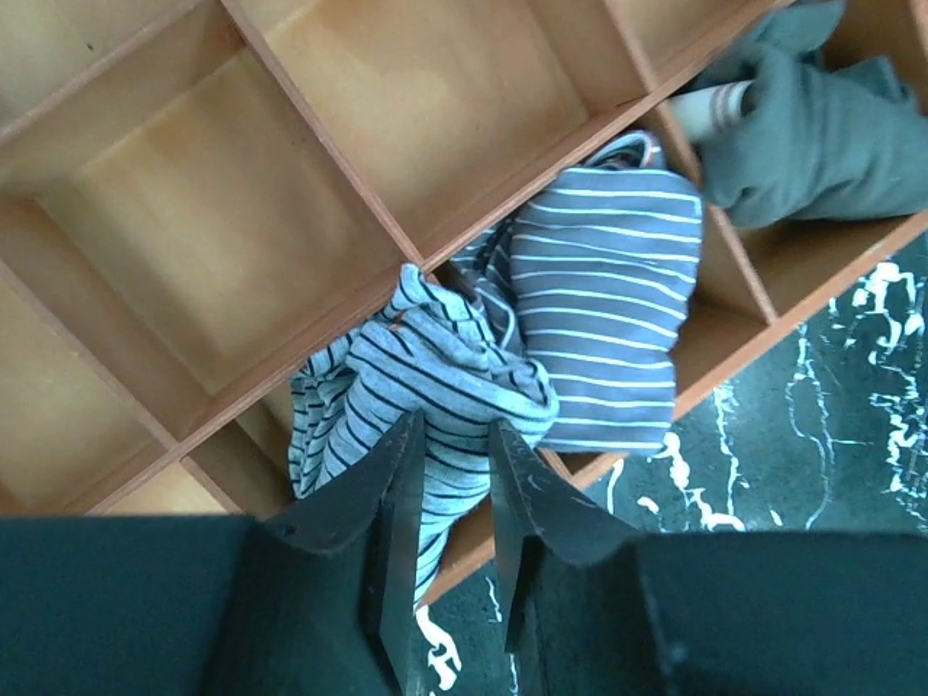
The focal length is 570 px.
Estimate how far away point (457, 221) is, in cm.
18.4
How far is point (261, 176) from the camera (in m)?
0.182
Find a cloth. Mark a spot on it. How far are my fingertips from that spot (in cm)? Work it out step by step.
Where the fingertips would meet: at (458, 426), depth ~ 14.9 cm
Cloth: at (585, 279), depth ~ 16.3 cm
Ahead = object depth - fingertip depth = 16.3 - 14.9 = 1.4 cm
Right of the fingertips ~ 3.6 cm
Down from the fingertips ~ -4.1 cm
Total distance = sqrt(ahead**2 + right**2 + down**2) = sqrt(1.4**2 + 3.6**2 + (-4.1)**2) = 5.6 cm
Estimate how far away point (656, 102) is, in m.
0.158
